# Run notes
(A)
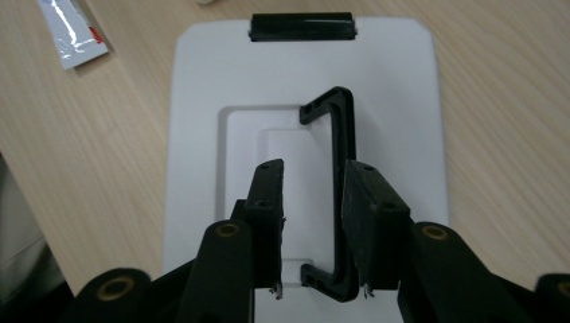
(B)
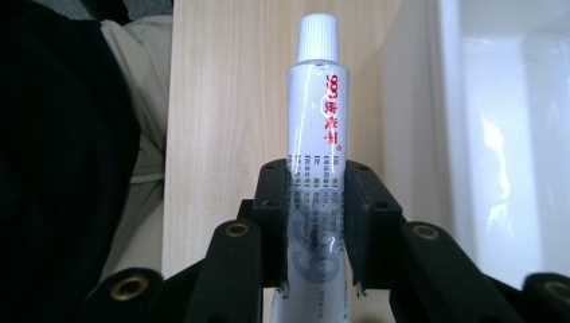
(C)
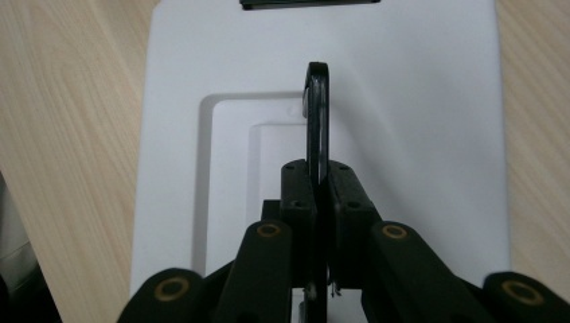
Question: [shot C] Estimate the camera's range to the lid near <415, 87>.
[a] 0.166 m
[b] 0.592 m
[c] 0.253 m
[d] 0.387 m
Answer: a

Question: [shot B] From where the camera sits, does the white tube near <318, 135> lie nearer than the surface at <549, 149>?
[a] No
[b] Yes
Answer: b

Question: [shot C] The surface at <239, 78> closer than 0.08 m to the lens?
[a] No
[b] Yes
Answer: a

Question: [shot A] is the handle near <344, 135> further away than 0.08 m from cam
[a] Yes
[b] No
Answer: a

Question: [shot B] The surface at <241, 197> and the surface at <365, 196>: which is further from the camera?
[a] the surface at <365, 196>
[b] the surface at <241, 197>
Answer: b

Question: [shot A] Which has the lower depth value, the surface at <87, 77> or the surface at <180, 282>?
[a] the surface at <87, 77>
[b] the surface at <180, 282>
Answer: b

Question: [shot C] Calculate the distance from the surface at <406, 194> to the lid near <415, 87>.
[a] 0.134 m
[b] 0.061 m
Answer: b

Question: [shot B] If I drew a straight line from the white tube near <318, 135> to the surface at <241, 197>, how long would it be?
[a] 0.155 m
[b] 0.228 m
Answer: a

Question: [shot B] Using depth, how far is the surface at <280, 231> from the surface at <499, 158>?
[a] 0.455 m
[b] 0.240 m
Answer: b

